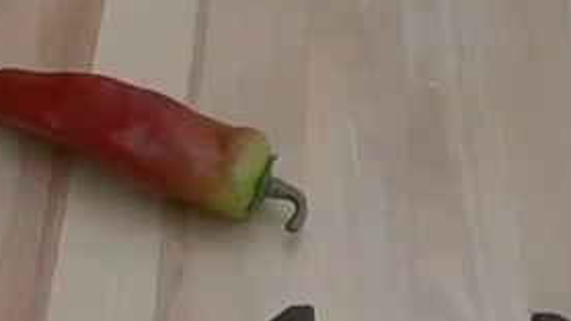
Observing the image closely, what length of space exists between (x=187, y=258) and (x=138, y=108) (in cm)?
5.9

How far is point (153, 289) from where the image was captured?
0.257m

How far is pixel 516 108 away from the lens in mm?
311

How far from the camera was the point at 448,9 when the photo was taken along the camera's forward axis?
0.340 meters

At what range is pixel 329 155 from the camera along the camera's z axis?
0.957 ft

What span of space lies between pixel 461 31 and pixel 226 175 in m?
0.155

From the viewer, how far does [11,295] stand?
0.831ft

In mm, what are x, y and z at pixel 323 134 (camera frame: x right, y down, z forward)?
(18, -11, 297)

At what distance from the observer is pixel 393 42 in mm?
326

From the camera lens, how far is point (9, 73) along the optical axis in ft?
0.910

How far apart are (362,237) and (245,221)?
4.8cm

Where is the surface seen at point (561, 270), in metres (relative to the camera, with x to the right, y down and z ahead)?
(0.118, 0.047, 0.269)

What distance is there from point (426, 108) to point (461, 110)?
0.017m

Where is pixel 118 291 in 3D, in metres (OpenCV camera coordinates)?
(-0.061, 0.049, 0.255)

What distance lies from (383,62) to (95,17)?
0.132 m

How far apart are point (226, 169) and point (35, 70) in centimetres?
8.9

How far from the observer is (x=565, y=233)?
279 millimetres

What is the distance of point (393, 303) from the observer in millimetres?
258
